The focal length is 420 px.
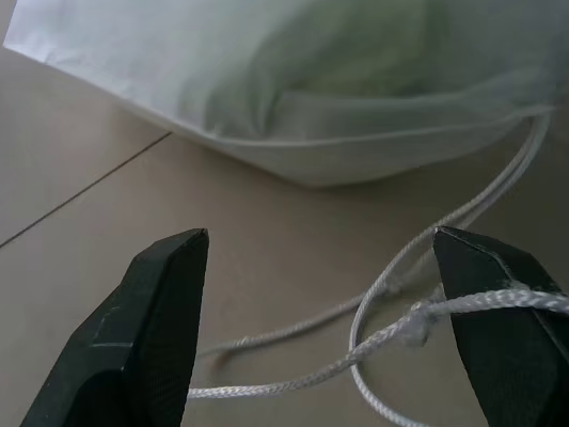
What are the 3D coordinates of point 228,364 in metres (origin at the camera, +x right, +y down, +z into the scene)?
(-0.022, 0.061, 0.167)

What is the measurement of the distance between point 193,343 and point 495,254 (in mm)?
61

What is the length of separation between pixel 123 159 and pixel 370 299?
0.495 feet

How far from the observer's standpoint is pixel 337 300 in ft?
0.603

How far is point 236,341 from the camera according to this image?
6.69 inches

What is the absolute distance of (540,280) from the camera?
0.070 metres

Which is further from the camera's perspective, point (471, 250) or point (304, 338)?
point (304, 338)

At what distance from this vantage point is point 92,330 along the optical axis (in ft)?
0.206

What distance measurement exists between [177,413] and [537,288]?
65mm

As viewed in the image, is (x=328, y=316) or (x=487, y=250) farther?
(x=328, y=316)

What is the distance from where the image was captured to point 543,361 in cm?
6.0

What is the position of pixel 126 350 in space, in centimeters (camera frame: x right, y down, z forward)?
(-2.2, 2.0, 5.9)

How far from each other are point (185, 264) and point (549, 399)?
0.209 feet

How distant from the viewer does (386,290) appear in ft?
0.604

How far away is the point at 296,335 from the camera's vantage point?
6.88 inches

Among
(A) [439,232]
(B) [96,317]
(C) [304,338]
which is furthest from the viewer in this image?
(C) [304,338]

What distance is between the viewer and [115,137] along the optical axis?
240 millimetres
